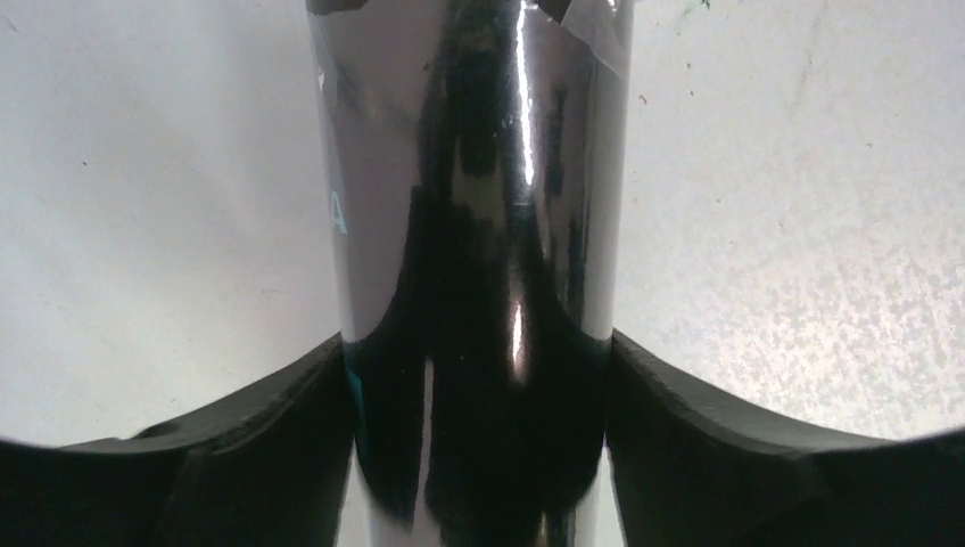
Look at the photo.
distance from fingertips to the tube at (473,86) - 8.3 centimetres
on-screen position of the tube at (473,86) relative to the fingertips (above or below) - above
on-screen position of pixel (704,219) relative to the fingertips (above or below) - above
